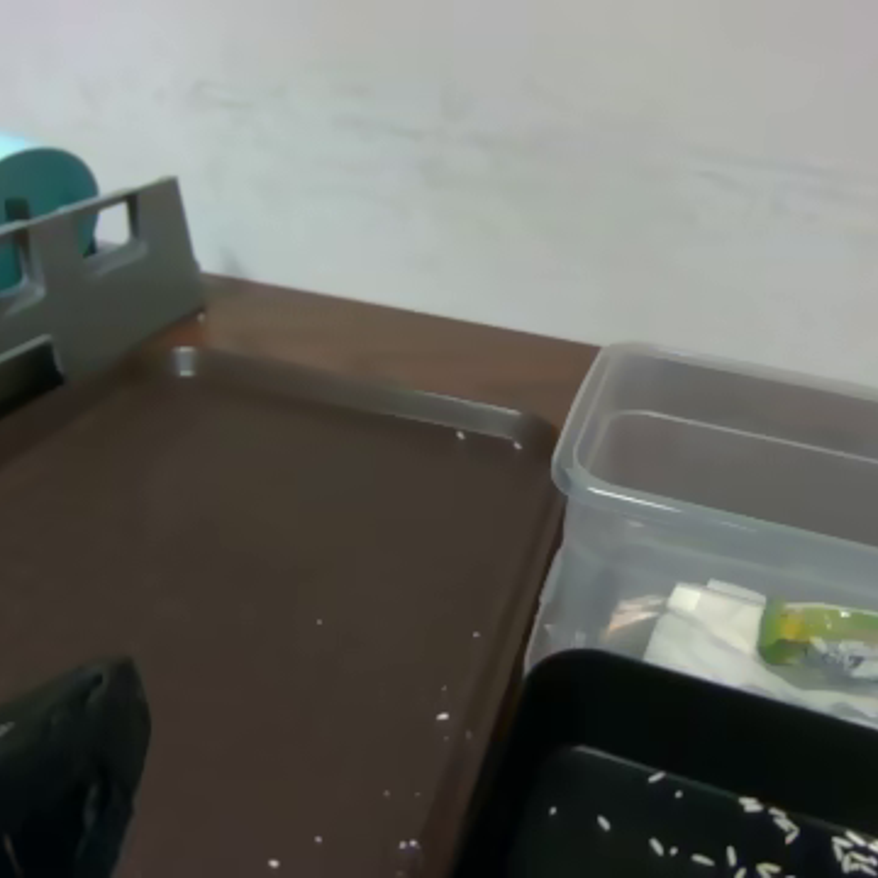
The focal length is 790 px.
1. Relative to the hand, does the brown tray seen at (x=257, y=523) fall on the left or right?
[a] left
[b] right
[a]
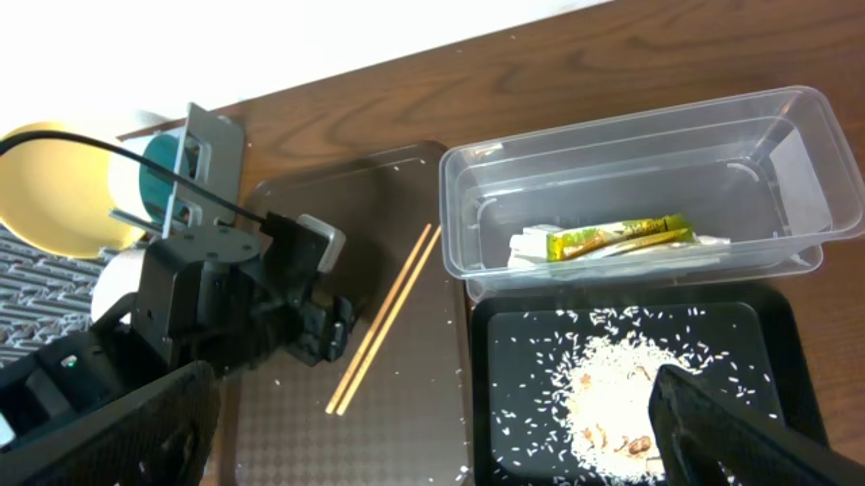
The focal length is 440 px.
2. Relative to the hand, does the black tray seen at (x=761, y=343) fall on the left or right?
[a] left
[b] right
[b]
